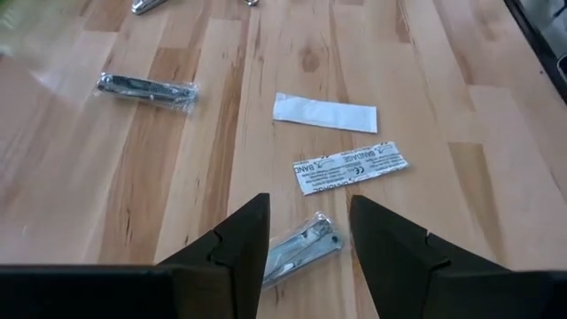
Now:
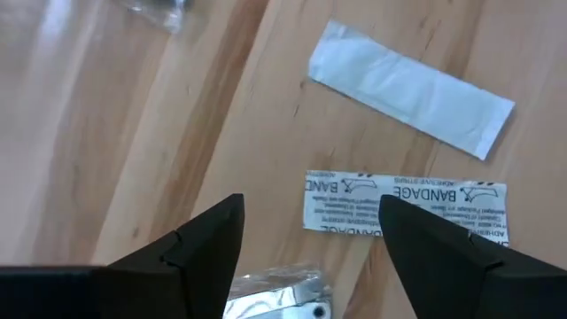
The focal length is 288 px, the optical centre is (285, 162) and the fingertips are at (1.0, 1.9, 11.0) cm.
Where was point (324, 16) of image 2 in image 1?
[273, 91]
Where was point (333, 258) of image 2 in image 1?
[327, 205]
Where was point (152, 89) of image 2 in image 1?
[181, 146]
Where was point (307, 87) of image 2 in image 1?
[276, 124]
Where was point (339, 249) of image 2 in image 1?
[329, 199]
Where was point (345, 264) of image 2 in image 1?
[336, 206]
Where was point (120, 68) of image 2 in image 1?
[155, 140]
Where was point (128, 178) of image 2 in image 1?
[173, 204]
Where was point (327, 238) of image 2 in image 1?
[319, 195]
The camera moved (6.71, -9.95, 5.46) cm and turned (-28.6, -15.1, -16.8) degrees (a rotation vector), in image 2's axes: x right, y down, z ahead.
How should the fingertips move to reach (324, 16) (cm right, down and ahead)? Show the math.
Same point in image 1: (273, 91)
Lens distortion: small
Without the rotation = (273, 91) rotated by (28.6, 15.1, 16.8) degrees = (415, -95)
Parallax in y = -95 - 16 = -111 px
Pixels from centre = -95 - 162 = -257 px
Depth = (focal length · move down - pixels from centre · move ahead) / parallax = (288 · (-9.95) - (-257) · 5.46) / (-111) = (-2865.6 - (-1403.22)) / (-111) = -1462.38 / (-111) = 13.2 cm
Right of the camera = (x - centre x) · depth / focal length = (324 - 285) · 13.2 / 288 = 1.8 cm
Down from the camera = (y - centre y) · depth / focal length = (16 - 162) · 13.2 / 288 = -6.7 cm
From the fingertips = (right, down, depth) - fingertips = (1.8, -6.7, 13.2) - (1.0, 1.9, 11.0) = (0.8, -8.6, 2.2) cm
If I closed now, would that point be between the fingertips? no
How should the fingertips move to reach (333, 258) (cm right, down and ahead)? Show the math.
Same point in image 1: (327, 205)
Lens distortion: small
Without the rotation = (327, 205) rotated by (28.6, 15.1, 16.8) degrees = (420, 80)
Parallax in y = 80 - 258 = -178 px
Pixels from centre = 80 - 162 = -82 px
Depth = (focal length · move down - pixels from centre · move ahead) / parallax = (288 · (-9.95) - (-82) · 5.46) / (-178) = (-2865.6 - (-447.72)) / (-178) = -2417.88 / (-178) = 13.6 cm
Right of the camera = (x - centre x) · depth / focal length = (333 - 285) · 13.6 / 288 = 2.3 cm
Down from the camera = (y - centre y) · depth / focal length = (258 - 162) · 13.6 / 288 = 4.5 cm
From the fingertips = (right, down, depth) - fingertips = (2.3, 4.5, 13.6) - (1.0, 1.9, 11.0) = (1.3, 2.6, 2.6) cm
If I closed now, would that point be between the fingertips? no
